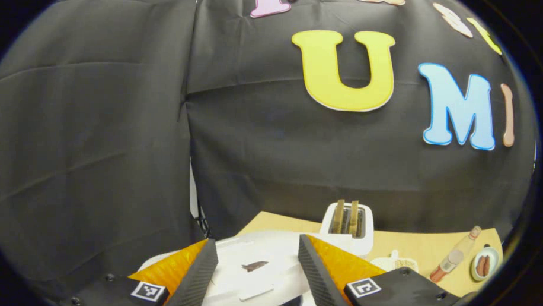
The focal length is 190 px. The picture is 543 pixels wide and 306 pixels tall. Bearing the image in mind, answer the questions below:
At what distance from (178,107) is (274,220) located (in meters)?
0.71

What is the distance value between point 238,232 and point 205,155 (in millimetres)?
487

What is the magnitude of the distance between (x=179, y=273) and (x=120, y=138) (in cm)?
69.2

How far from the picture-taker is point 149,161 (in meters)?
0.66

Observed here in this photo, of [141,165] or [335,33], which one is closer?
[335,33]

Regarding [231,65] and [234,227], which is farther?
[234,227]

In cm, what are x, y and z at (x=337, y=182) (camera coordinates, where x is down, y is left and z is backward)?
(11.7, -23.6, -63.6)

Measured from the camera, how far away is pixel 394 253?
1.412ft

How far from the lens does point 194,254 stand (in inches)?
4.38

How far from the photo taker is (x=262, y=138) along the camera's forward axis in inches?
27.78

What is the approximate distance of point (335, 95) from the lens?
0.56 meters

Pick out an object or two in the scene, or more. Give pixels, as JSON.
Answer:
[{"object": "rice cooker", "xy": [255, 297]}]

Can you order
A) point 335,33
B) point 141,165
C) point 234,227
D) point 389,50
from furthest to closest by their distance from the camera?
point 234,227
point 141,165
point 335,33
point 389,50

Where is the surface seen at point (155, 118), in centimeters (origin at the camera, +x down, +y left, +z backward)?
(-16.9, 48.2, -67.5)

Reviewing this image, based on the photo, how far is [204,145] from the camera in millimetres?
833

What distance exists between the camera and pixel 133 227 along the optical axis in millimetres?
572

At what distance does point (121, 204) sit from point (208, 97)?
62.7cm

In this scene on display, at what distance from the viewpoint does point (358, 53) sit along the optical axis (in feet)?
1.65
